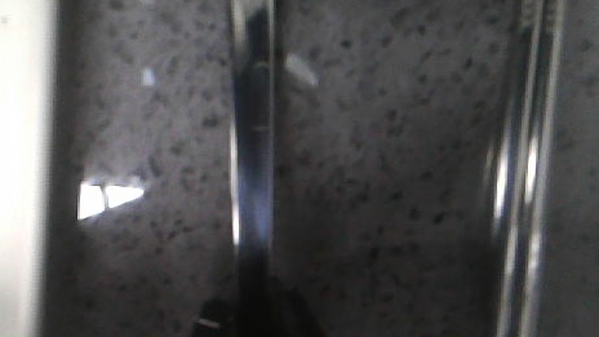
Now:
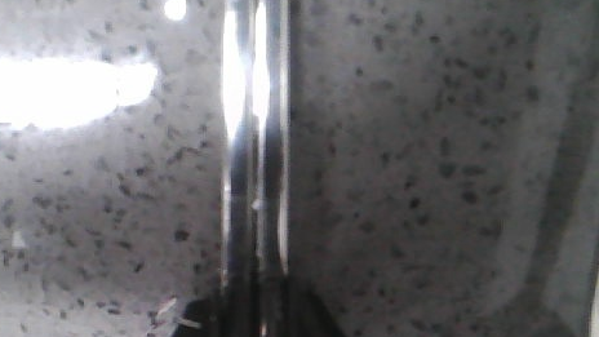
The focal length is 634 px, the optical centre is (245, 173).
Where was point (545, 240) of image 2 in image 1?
out of view
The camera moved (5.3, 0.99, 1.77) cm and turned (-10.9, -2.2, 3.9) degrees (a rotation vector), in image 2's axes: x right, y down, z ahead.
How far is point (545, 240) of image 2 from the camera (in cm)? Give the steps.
Match in image 1: out of view, so can't triangulate
Depth by eye ≈ 12.1 cm
